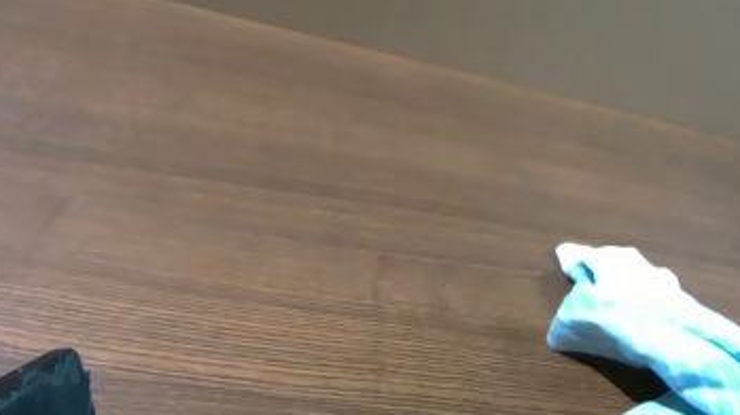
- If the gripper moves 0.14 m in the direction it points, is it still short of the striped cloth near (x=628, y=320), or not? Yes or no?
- Yes
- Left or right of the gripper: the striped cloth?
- Right
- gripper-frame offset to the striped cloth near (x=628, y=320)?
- 0.100 m right, 0.162 m down, 0.201 m forward
